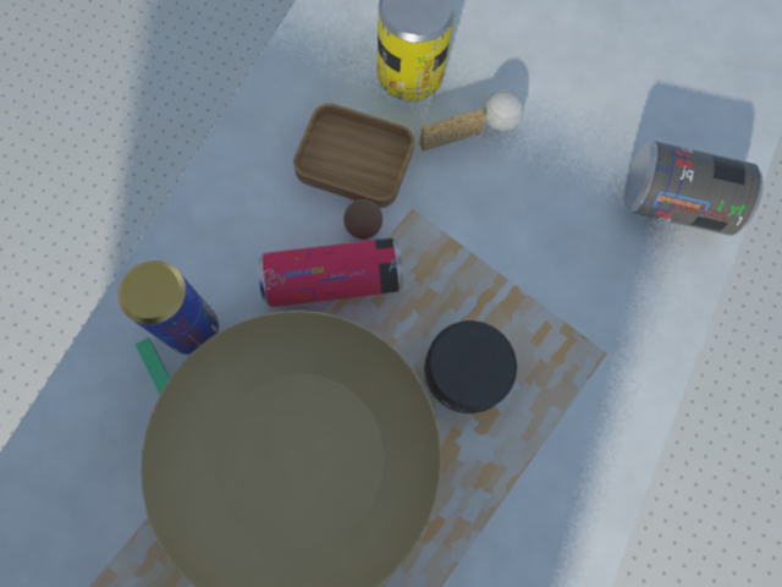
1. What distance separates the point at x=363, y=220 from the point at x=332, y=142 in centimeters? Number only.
11.4
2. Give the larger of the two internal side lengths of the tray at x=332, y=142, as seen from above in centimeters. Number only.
10.5
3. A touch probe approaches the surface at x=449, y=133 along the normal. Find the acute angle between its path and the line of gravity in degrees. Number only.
89
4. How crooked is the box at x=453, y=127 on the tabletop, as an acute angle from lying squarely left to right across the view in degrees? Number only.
20
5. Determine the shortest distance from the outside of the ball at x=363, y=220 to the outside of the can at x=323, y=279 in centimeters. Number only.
0.8
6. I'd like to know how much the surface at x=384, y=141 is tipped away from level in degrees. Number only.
0
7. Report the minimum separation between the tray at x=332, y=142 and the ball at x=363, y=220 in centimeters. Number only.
0.5
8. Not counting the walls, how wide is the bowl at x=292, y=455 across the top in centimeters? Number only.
24.8
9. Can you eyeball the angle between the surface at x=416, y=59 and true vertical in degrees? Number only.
0
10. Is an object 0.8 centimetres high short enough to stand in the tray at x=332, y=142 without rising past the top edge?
yes
